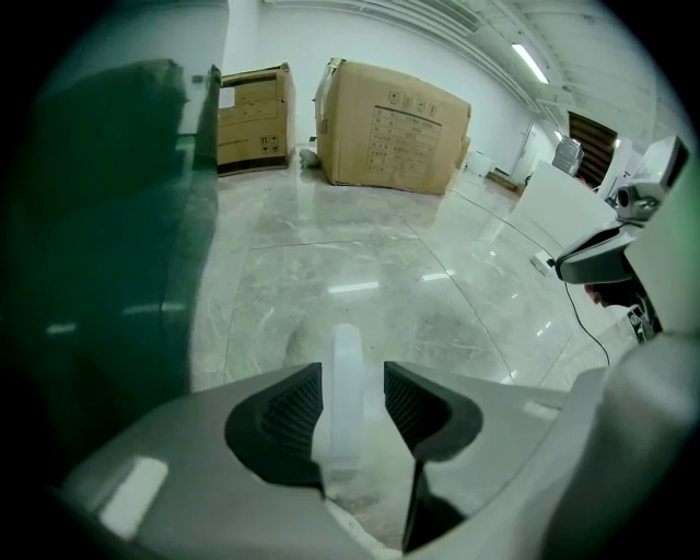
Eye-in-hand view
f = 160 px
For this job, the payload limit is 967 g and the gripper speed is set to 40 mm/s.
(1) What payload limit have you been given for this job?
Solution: 967 g
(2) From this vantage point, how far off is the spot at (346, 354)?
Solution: approx. 19.3 centimeters
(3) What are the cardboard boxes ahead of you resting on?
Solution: The cardboard boxes are resting on the floor.
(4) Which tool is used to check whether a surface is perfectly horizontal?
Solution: A spirit level
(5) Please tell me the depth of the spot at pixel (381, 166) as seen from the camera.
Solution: approx. 55.5 centimeters
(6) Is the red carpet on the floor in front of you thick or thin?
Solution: There is no red carpet there; the floor is hard, shiny and pale grey.
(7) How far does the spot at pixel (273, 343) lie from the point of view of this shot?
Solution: approx. 19.3 centimeters
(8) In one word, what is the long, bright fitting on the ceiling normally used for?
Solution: Lighting
